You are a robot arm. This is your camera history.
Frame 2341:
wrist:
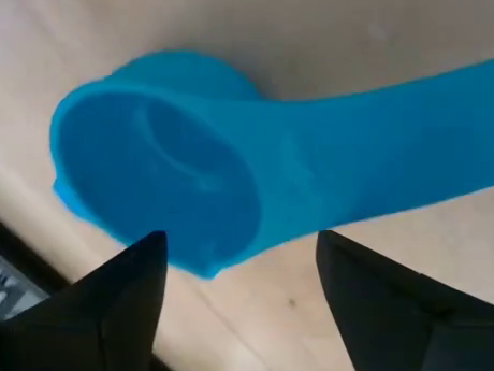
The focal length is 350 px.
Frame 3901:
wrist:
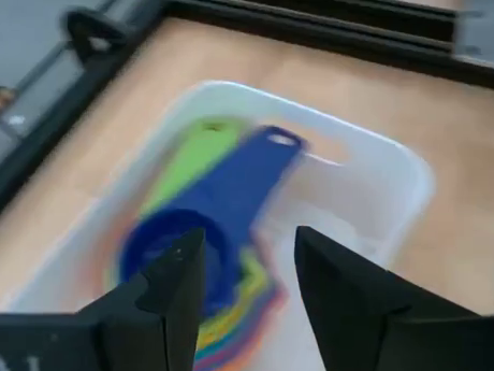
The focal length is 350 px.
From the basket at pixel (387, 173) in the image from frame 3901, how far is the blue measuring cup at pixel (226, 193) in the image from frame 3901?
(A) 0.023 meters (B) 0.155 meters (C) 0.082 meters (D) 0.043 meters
C
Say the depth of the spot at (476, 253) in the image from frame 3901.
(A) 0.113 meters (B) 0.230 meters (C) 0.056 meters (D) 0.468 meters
B
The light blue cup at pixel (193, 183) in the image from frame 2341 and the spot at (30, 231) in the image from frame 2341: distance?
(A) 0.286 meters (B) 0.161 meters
B
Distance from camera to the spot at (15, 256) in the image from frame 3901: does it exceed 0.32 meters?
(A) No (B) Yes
A
